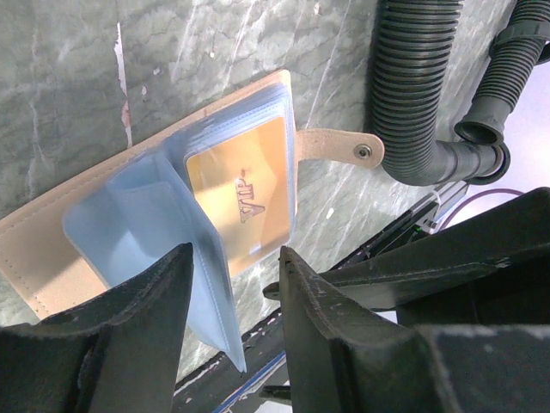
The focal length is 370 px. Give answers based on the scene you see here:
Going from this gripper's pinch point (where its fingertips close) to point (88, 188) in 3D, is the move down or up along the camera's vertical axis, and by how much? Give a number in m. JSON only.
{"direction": "up", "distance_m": 0.026}

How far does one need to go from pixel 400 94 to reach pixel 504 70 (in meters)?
0.27

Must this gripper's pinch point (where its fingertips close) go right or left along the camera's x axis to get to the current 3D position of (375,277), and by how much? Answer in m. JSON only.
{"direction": "right", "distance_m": 0.058}

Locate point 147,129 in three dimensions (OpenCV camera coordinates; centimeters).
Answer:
(-5.3, -3.2, 15.1)

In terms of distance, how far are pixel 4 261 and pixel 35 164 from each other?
0.04 metres

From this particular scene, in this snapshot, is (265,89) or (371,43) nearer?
(265,89)

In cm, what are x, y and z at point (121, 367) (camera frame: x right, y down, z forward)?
(-2.7, 2.8, 6.3)

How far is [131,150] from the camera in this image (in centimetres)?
14.7

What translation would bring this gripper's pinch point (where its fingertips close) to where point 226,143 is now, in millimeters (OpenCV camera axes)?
(-6, -46, 15)

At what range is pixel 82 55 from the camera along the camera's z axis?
4.74 inches

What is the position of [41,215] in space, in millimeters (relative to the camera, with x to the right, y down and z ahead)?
(-84, 3, 128)

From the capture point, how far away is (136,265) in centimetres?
17.2

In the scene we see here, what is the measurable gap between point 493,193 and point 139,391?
0.71 meters

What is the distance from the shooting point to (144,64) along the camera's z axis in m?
0.14

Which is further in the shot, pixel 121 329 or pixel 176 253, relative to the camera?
pixel 176 253

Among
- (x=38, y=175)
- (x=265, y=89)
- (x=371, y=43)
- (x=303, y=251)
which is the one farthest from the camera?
(x=303, y=251)

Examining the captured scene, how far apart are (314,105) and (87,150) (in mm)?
144

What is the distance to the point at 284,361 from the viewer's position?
35.7cm

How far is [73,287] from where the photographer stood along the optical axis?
0.15m

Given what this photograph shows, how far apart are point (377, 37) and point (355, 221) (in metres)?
0.17

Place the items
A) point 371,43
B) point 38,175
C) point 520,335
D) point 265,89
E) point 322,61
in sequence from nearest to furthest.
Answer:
point 520,335
point 38,175
point 265,89
point 322,61
point 371,43

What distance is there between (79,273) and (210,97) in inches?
3.80

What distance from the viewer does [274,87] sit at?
7.40 inches

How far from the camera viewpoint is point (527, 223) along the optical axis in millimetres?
138

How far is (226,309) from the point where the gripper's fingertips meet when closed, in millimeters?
25

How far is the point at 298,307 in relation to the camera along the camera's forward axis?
8.9cm
